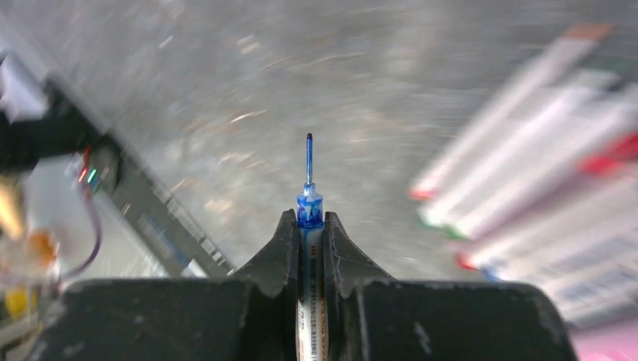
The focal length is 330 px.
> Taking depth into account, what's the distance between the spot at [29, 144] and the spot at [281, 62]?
14.4 inches
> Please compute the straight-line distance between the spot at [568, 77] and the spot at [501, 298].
6.3 inches
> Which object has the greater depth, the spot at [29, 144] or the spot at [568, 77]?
the spot at [29, 144]
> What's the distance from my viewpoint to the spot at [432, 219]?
7.9 inches
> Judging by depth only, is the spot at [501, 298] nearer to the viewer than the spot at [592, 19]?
yep
